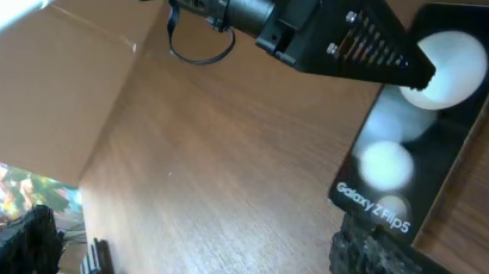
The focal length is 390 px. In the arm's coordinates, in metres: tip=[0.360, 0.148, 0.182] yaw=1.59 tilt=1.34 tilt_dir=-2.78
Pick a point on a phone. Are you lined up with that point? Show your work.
Phone: at (401, 163)
Where the gripper would land if lowered vertically: below the image
Error right in the image ≈ -0.032 m
Error up in the image ≈ 0.100 m
Image right, in the arm's axes = (cos(yaw), sin(yaw)) = (cos(1.59), sin(1.59)) = (-0.019, 1.000)
Image up, in the arm's axes = (-sin(yaw), cos(yaw)) = (-1.000, -0.019)
Move = error right × image right + error up × image up = -0.032 × (-0.019, 1.000) + 0.100 × (-1.000, -0.019) = (-0.099, -0.034) m
New position = tip + move = (0.360, 0.148) + (-0.099, -0.034) = (0.261, 0.114) m
Distance to move = √((-0.099)² + (-0.034)²) = 0.105 m
Lined up (within 0.02 m)? 0.105 ≥ 0.02, so no
